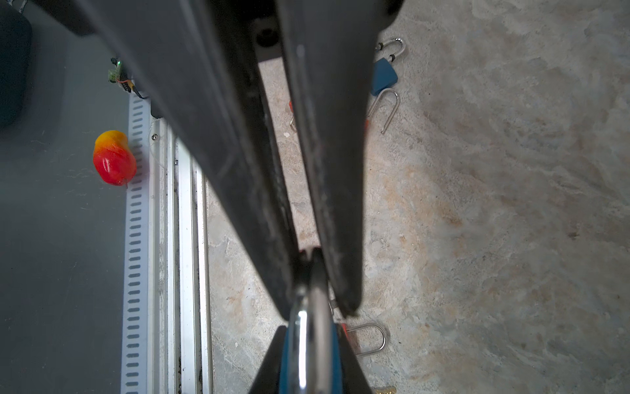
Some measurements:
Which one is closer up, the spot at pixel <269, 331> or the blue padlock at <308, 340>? the blue padlock at <308, 340>
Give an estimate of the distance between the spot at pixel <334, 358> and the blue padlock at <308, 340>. ~12 mm
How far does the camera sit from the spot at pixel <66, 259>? ~346 mm
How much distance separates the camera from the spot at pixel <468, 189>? ~265 mm
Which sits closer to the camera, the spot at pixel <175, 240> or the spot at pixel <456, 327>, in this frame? the spot at pixel <456, 327>
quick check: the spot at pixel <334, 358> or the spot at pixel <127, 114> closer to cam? the spot at pixel <334, 358>
